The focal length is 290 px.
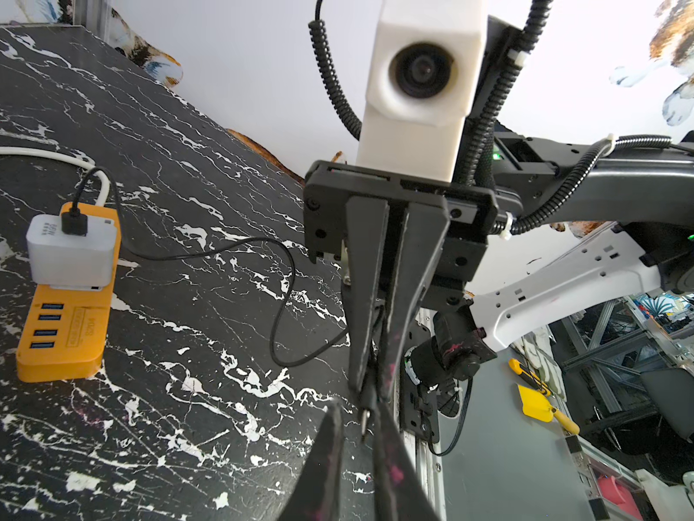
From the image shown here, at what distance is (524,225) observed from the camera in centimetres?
21.2

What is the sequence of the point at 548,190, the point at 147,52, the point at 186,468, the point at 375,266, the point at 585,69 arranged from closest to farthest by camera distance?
the point at 375,266 < the point at 548,190 < the point at 186,468 < the point at 585,69 < the point at 147,52

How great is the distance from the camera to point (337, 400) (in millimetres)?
382

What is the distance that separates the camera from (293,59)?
1.733 feet

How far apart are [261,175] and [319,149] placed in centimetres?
13.9

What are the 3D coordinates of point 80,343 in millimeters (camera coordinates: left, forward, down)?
(216, 248, 63)

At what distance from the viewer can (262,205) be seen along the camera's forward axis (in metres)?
0.51

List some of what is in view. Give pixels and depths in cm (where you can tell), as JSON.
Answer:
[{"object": "thin black cable", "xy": [278, 314]}, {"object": "white charger block", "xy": [72, 252], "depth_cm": 24.2}, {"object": "orange power strip", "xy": [66, 333], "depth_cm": 24.7}]

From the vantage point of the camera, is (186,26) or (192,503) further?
(186,26)

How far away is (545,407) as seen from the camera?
24.87 inches

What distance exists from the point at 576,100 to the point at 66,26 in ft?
2.82

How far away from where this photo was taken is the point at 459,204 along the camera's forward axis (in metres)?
0.14

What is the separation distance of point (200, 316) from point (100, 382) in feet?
0.33

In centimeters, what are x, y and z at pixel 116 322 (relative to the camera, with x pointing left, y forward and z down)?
(22.4, 29.6, 5.6)

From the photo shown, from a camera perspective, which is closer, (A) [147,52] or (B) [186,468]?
(B) [186,468]

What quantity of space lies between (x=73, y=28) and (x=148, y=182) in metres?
0.33

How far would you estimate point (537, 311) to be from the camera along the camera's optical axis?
356 mm

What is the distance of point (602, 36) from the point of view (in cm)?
42.4
